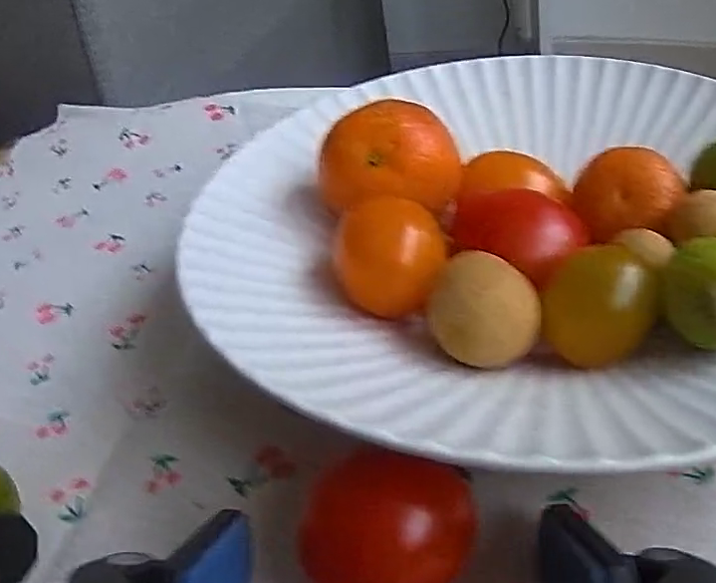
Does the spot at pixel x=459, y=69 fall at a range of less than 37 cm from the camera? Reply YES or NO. YES
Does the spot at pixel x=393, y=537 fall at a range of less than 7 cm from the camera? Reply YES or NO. NO
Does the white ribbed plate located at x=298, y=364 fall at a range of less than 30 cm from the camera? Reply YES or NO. YES
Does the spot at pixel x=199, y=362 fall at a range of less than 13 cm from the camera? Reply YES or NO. NO
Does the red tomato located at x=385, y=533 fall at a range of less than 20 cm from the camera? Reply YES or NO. YES
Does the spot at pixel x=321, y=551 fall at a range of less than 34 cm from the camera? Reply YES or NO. YES
